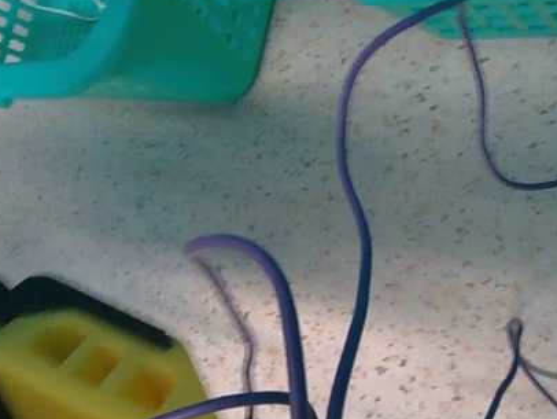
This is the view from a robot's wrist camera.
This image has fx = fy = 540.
The range from the camera to pixel (537, 320) is 181 millimetres.
The camera depth at pixel (264, 173) is 264 millimetres.
The estimated distance from pixel (264, 173) to pixel (239, 348) is 84 millimetres.
Measured from the camera, pixel (239, 348) is 250 millimetres away.
The range from the camera to pixel (111, 162) is 331 millimetres.
The camera is separated from pixel (102, 195) by 330 millimetres.
